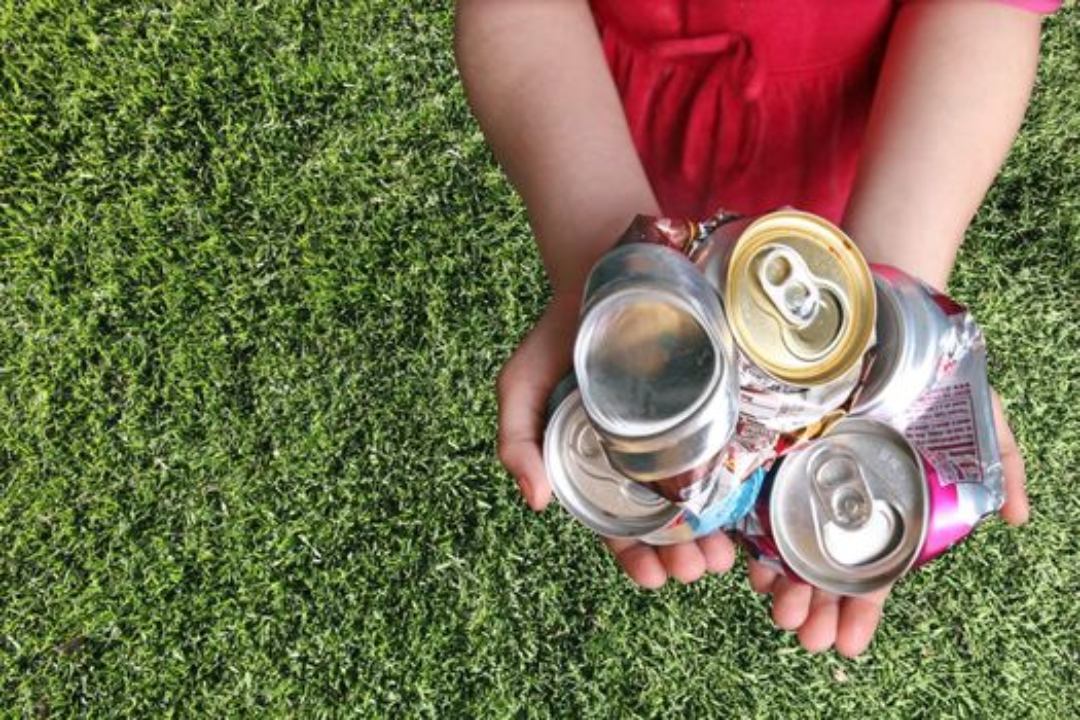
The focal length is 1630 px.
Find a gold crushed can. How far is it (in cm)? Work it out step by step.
Position in the image: (793, 313)
Endpoints: (770, 212), (817, 424)
Size in the image = √((817 - 770)² + (424 - 212)²) = 217 px
True size ≈ 6.5 cm
Depth = focal length · true size / size in the image = 1630 · 6.5 / 217 = 48.8 cm
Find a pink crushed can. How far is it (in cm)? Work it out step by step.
Position in the image: (858, 509)
Endpoints: (739, 525), (992, 494)
Size in the image = √((992 - 739)² + (525 - 494)²) = 255 px
True size ≈ 8.6 cm
Depth = focal length · true size / size in the image = 1630 · 8.6 / 255 = 55.0 cm
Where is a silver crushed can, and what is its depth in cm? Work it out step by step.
Position in the image: (657, 371)
Endpoints: (632, 243), (684, 505)
Size in the image = √((684 - 632)² + (505 - 243)²) = 267 px
True size ≈ 7.7 cm
Depth = focal length · true size / size in the image = 1630 · 7.7 / 267 = 47.0 cm
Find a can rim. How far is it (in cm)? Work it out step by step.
Position in the image: (881, 562)
Endpoints: (828, 591), (900, 433)
Size in the image = √((900 - 828)² + (591 - 433)²) = 174 px
True size ≈ 5.8 cm
Depth = focal length · true size / size in the image = 1630 · 5.8 / 174 = 54.3 cm
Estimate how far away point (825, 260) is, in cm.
49.5
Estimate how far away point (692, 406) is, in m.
0.46
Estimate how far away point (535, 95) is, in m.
0.60
